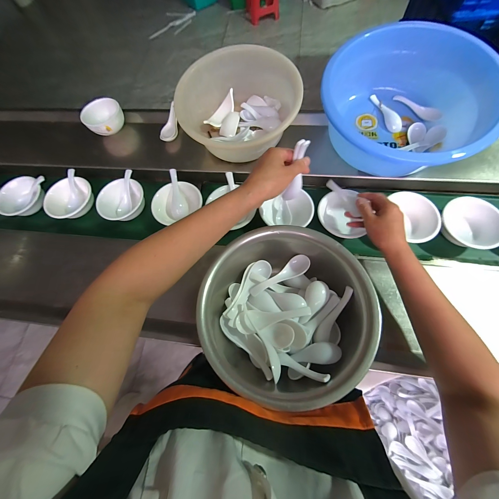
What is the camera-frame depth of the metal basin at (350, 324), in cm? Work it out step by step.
Edges: (196, 318), (381, 318)
Real size across the line of sight ~ 29.3 cm
Size in the image = 381 - 196 = 185 px
Focal length ~ 210 px
Depth = focal length * real size / size in the image = 210 * 29.3 / 185 = 33.3 cm
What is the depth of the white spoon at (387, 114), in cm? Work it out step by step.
Edges: (375, 94), (397, 132)
Real size across the line of sight ~ 10.8 cm
Size in the image = sqrt((397 - 375)**2 + (132 - 94)**2) = 44 px
Depth = focal length * real size / size in the image = 210 * 10.8 / 44 = 51.5 cm
